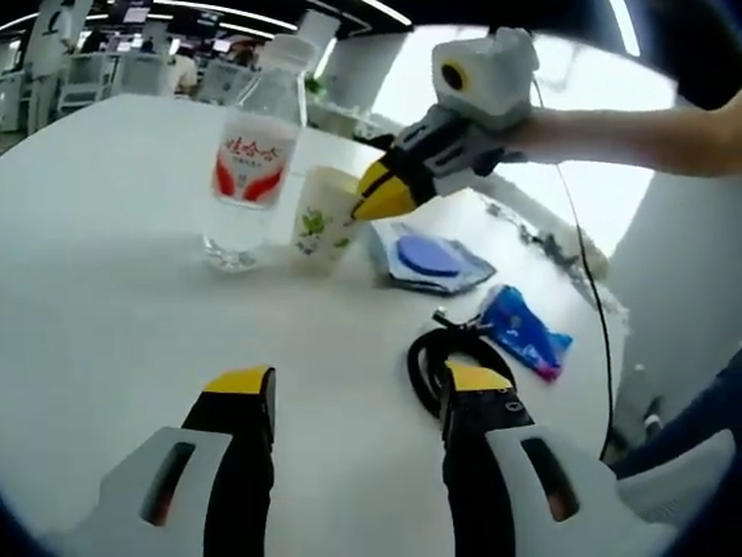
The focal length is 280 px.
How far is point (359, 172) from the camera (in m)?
0.64
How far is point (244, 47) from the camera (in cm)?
411.8
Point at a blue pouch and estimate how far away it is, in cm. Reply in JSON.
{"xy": [512, 323], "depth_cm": 29.1}
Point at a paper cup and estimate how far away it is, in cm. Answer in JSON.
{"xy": [326, 229], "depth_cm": 23.0}
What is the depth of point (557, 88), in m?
1.75
